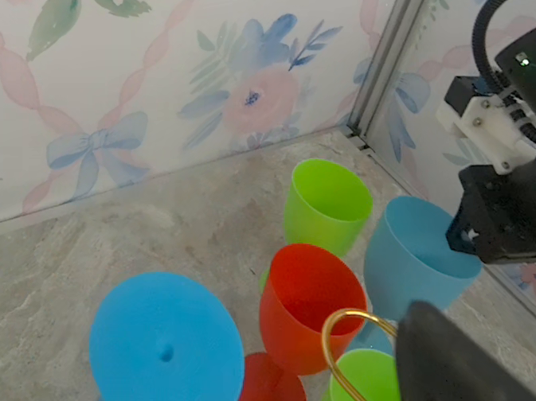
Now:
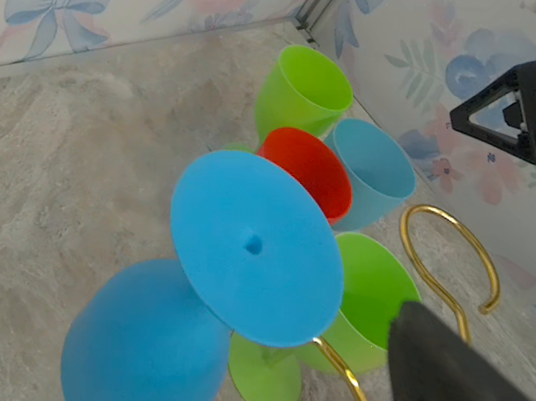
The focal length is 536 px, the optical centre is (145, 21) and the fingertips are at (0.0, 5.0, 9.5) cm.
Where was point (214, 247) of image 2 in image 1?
[130, 359]
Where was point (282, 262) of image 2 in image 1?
[189, 366]
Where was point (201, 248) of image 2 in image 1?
[112, 358]
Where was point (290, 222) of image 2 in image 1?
[200, 329]
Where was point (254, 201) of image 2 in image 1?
[168, 315]
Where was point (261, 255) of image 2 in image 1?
[172, 361]
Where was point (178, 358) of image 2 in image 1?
out of view
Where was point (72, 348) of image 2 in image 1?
out of view
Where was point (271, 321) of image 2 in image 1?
out of view
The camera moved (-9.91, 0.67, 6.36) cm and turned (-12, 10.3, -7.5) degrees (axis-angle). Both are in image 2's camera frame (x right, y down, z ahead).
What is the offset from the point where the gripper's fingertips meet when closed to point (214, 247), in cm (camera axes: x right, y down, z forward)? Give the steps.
In image 1: (130, 359)
Lens distortion: small
Without the rotation = (130, 359) rotated by (12, -10.3, 7.5) degrees = (4, 215)
Shift in x = 4 − 214 = -210 px
Pixels from centre = 4 − 145 = -141 px
Depth = (focal length × move right − pixels from centre × move ahead) ÷ shift = (536 × (-9.91) − (-141) × 6.36) ÷ (-210) = (-5311.76 − (-896.76)) ÷ (-210) = -4415 ÷ (-210) = 21.0 cm
Right of the camera ≈ 2.7 cm
Down from the camera ≈ 8.3 cm
From the fingertips = (right, down, depth) − fingertips = (2.7, 8.3, 21.0) − (0.0, 5.0, 9.5) = (2.7, 3.3, 11.5) cm
Between the fingers? no
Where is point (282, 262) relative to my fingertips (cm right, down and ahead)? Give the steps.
In image 1: (189, 366)
Lens distortion: small
Without the rotation = (189, 366) rotated by (12, -10.3, 7.5) degrees = (58, 223)
Shift in x = 58 − 282 = -224 px
Pixels from centre = 58 − 145 = -87 px
Depth = (focal length × move right − pixels from centre × move ahead) ÷ shift = (536 × (-9.91) − (-87) × 6.36) ÷ (-224) = (-5311.76 − (-553.32)) ÷ (-224) = -4758.44 ÷ (-224) = 21.2 cm
Right of the camera ≈ 5.4 cm
Down from the camera ≈ 8.9 cm
From the fingertips = (right, down, depth) − fingertips = (5.4, 8.9, 21.2) − (0.0, 5.0, 9.5) = (5.4, 3.9, 11.7) cm
Between the fingers? no
